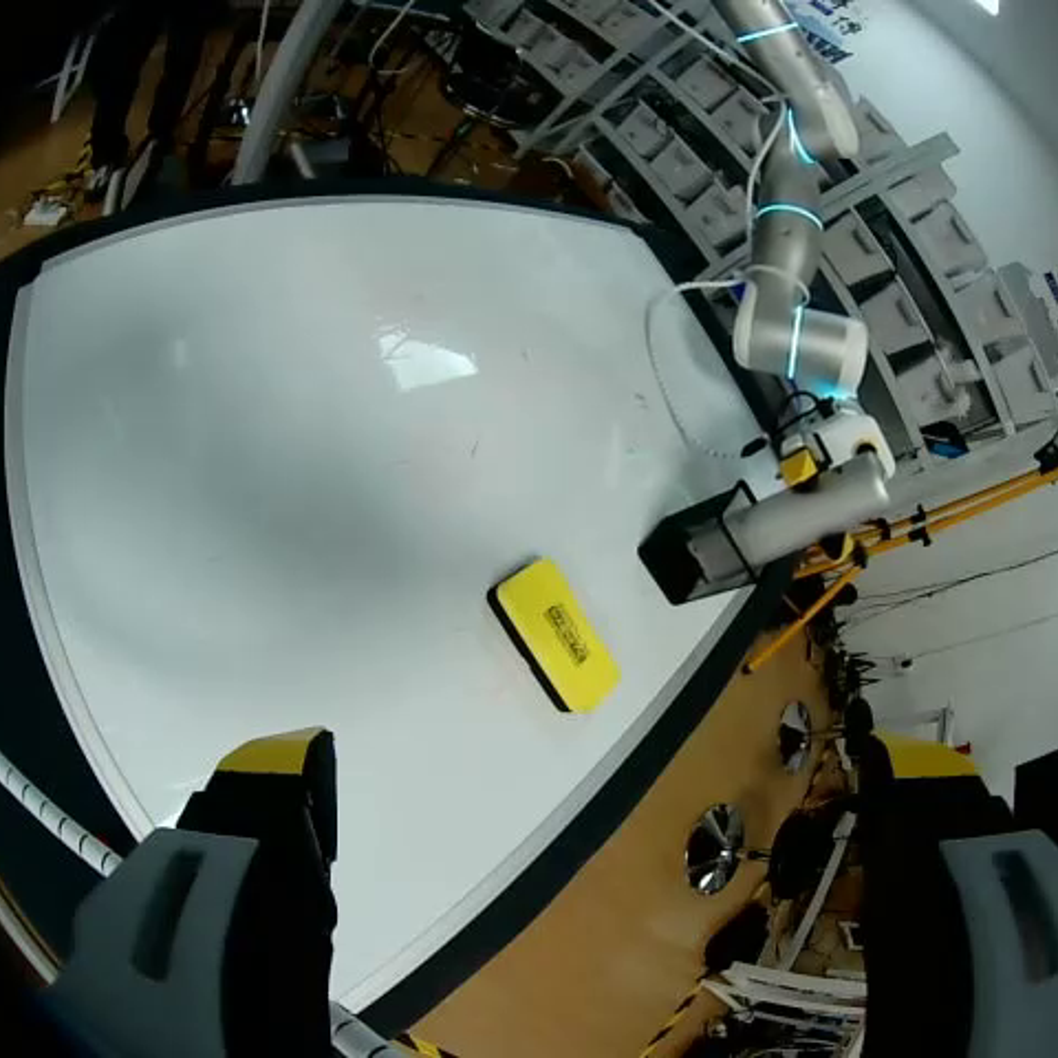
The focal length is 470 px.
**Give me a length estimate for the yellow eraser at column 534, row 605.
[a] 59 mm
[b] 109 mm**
[b] 109 mm

